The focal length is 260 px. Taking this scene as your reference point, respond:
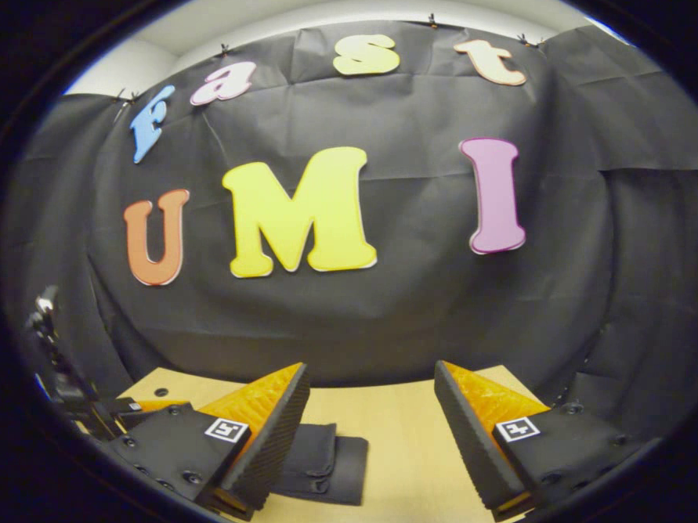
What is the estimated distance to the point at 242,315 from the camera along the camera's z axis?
59.3 centimetres

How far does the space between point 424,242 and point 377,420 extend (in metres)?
0.461

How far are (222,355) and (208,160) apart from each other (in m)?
0.642

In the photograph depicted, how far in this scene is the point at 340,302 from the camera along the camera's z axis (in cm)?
57.5

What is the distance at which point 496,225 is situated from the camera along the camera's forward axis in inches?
19.51

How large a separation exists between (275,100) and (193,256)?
0.578 metres

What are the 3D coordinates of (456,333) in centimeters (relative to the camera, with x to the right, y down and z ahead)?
(26.0, 20.0, 55.5)

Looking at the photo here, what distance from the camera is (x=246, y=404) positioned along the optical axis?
0.089 meters

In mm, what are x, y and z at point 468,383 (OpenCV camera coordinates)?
(58, 70, 102)

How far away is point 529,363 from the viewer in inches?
20.66

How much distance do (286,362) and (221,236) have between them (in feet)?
1.353

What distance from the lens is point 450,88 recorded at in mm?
536

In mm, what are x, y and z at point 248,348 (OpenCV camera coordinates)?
(-273, 259, 602)

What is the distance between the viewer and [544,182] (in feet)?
1.578

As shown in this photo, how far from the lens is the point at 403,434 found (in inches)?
14.99

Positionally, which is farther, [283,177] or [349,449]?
[283,177]

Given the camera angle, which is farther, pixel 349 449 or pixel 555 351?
pixel 555 351

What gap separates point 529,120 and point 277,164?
2.352ft

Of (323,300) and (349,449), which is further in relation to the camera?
(323,300)

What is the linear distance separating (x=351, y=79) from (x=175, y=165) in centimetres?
63.5

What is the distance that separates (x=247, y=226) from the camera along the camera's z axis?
0.595m
